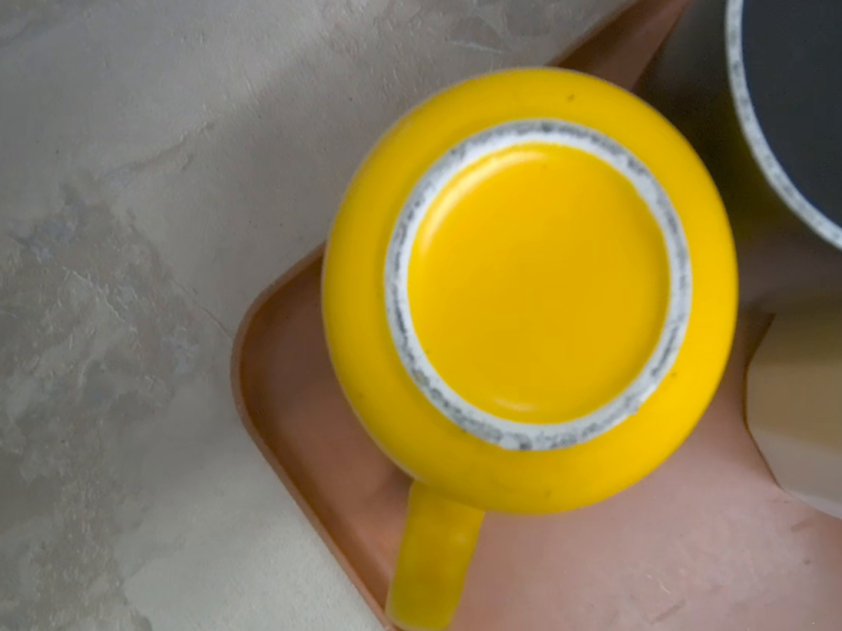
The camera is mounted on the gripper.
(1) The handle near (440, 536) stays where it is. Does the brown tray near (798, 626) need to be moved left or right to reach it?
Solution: Left
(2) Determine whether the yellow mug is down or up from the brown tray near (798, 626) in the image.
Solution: Up
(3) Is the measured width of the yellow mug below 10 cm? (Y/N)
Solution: Y
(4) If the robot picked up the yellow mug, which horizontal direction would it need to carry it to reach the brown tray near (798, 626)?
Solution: Right
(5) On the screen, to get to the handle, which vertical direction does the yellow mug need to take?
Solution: Down
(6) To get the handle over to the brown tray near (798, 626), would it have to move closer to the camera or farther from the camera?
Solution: Farther
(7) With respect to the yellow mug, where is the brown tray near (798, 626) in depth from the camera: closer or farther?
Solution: Farther
